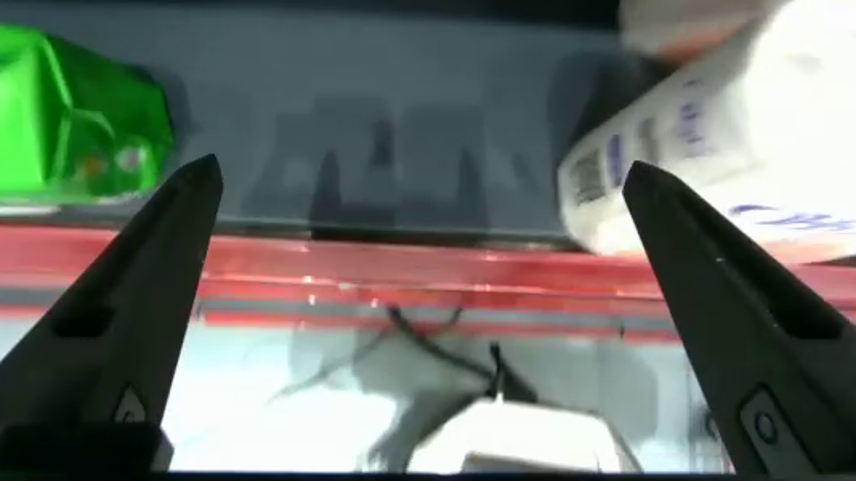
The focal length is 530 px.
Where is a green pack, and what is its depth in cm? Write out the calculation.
Pixel: (20, 121)
Opposite edges: (24, 28), (24, 202)
Span in the image = 202 - 28 = 174 px
Real span ≈ 6.4 cm
Distance from the camera = focal length · real span / span in the image = 530 · 6.4 / 174 = 19.5 cm
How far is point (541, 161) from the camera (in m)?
0.311
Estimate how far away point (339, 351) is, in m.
0.315
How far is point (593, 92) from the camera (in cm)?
32.5
